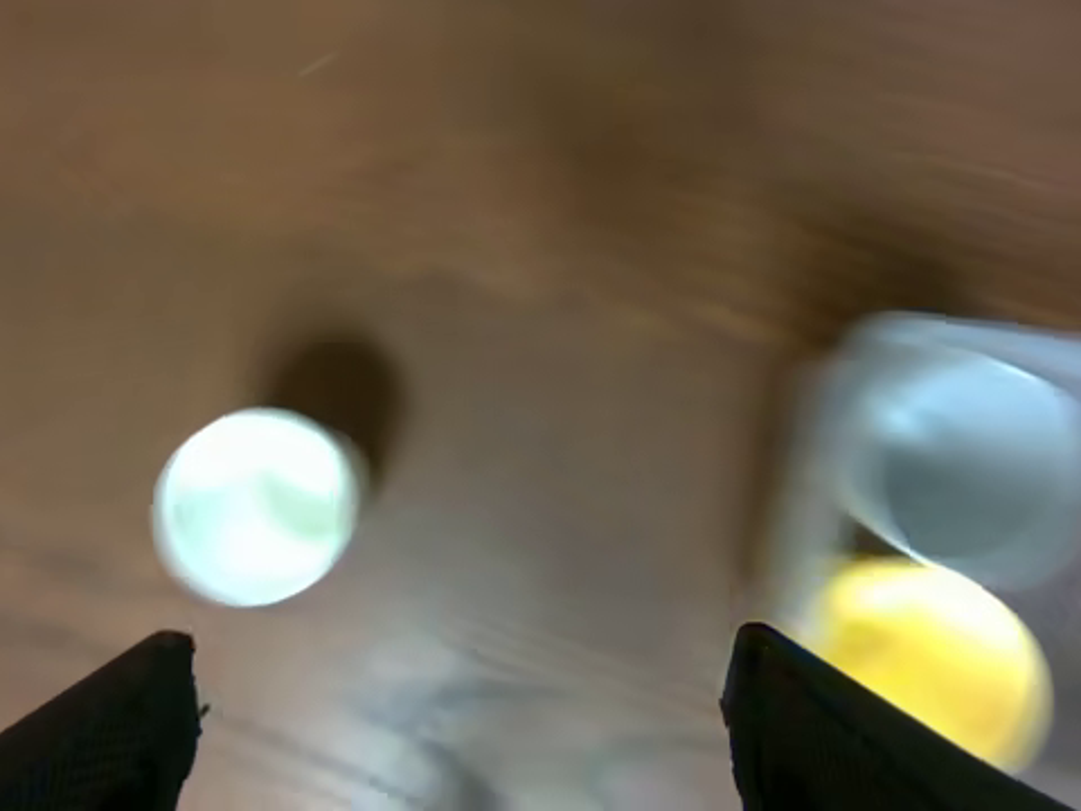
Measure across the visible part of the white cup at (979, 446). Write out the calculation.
Real size ≈ 7.4 cm
Opposite edges: (933, 562), (1012, 365)
Size in pixels = sqrt((1012 - 933)^2 + (562 - 365)^2) = 212 px
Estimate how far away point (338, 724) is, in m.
0.369
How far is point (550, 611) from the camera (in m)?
0.358
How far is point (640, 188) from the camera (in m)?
0.356
